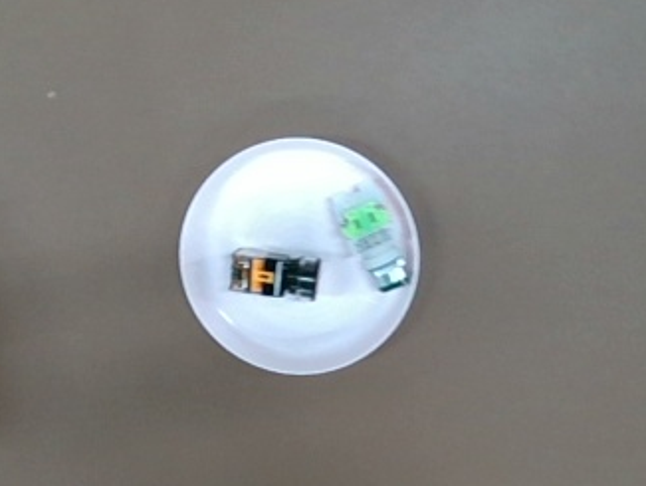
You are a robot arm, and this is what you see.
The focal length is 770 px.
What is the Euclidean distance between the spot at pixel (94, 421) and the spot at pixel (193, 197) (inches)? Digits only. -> 8.5
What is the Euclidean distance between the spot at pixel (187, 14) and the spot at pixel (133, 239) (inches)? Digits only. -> 7.0
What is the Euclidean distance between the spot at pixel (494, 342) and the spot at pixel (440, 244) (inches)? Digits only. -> 3.5
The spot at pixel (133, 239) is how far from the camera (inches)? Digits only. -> 24.4
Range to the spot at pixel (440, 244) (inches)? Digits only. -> 23.7
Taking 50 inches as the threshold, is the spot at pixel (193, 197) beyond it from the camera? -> no
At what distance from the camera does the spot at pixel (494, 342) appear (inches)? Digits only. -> 24.0
